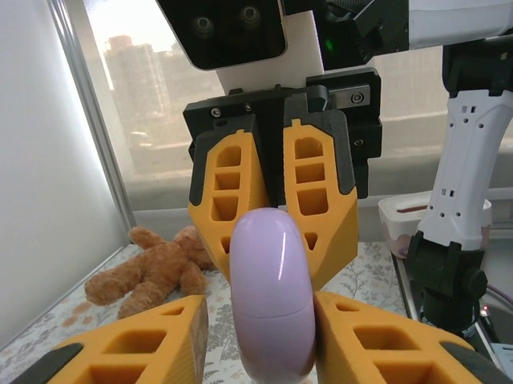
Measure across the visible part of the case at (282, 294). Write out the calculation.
True span ≈ 2.0 cm
Edge pixels: (231, 301), (313, 290)
Span in the image = sqrt((313 - 231)^2 + (301 - 290)^2) = 83 px
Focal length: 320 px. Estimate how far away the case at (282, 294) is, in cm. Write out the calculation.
Depth = focal length * true span / span in the image = 320 * 2.0 / 83 = 7.7 cm
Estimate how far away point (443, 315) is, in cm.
42.5
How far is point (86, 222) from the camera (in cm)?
85.2
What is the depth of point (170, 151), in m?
0.898
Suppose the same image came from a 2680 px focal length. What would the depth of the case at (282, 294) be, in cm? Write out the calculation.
Depth = focal length * true span / span in the image = 2680 * 2.0 / 83 = 64.6 cm
